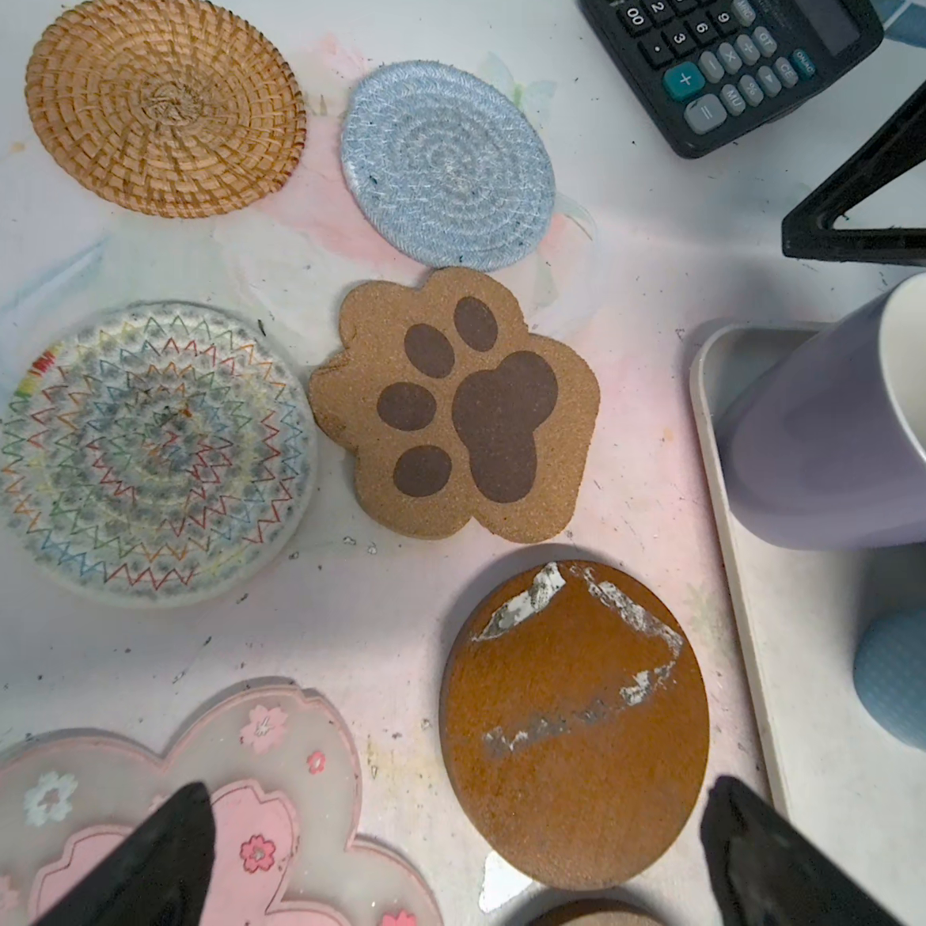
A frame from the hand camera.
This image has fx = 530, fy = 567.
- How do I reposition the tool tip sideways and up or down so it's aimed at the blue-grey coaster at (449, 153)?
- Getting the TCP in line with the blue-grey coaster at (449, 153) takes 0.0 cm to the left and 10.9 cm up.
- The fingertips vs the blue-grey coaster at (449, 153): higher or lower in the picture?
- In the picture, the fingertips appear lower than the blue-grey coaster at (449, 153).
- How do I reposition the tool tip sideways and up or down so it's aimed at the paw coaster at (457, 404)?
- Getting the TCP in line with the paw coaster at (457, 404) takes 0.2 cm to the right and 1.7 cm up.
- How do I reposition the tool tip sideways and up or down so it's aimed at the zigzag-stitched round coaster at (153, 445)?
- Getting the TCP in line with the zigzag-stitched round coaster at (153, 445) takes 10.7 cm to the left and 1.6 cm up.
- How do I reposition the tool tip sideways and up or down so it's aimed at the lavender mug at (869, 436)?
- Getting the TCP in line with the lavender mug at (869, 436) takes 14.8 cm to the right and 2.0 cm up.
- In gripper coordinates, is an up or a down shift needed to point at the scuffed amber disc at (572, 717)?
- In the gripper's frame, the vertical direction toward the scuffed amber disc at (572, 717) is down.
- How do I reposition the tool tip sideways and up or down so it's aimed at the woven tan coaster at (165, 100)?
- Getting the TCP in line with the woven tan coaster at (165, 100) takes 11.8 cm to the left and 12.4 cm up.
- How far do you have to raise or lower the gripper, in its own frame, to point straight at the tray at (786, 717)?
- The up/down offset of the tray at (786, 717) from the tool axis, in the tool frame, is 10.2 cm down.
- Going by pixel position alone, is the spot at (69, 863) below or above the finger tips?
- The spot at (69, 863) appears below the finger tips in the 2D image.
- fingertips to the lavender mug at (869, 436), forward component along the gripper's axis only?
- Counting only the direction the gripper points, the lavender mug at (869, 436) is ahead of the jaw tips by 11.3 cm.
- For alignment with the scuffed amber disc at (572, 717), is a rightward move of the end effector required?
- Yes.
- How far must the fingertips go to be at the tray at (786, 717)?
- The tray at (786, 717) sits 20.9 cm from the gripper's fingertips.
